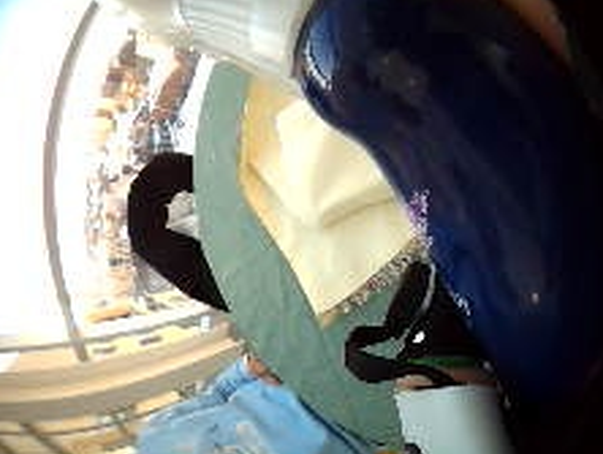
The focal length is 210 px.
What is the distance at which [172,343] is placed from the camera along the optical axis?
1.270 metres

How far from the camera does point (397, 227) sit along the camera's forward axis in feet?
0.642

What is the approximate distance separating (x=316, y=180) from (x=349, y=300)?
135 mm

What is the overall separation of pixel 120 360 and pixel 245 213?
1.621 metres

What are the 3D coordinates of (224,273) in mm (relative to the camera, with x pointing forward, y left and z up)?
(396, 153, -92)

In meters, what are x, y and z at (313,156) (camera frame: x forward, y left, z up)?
(0.201, -0.013, 0.069)

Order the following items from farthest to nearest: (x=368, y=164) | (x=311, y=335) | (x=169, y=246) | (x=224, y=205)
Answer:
1. (x=169, y=246)
2. (x=224, y=205)
3. (x=311, y=335)
4. (x=368, y=164)

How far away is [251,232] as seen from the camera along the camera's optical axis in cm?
33.5

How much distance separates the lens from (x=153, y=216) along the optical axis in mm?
625

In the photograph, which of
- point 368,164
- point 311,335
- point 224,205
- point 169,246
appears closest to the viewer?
point 368,164

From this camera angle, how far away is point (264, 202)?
301mm

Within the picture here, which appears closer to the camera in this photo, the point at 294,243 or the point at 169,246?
the point at 294,243

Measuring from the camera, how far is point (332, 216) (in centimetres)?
22.3

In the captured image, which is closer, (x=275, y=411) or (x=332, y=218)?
(x=332, y=218)

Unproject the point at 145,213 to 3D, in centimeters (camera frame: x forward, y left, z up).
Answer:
(61.2, 54.0, 5.3)

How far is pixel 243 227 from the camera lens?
0.349 metres

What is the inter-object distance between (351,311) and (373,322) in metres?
0.028

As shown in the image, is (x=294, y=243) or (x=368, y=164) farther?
(x=294, y=243)

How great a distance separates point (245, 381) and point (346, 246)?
19.03 inches

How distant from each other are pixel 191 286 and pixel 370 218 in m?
0.660

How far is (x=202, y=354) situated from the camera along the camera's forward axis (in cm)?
131.6

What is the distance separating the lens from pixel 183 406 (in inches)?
15.78
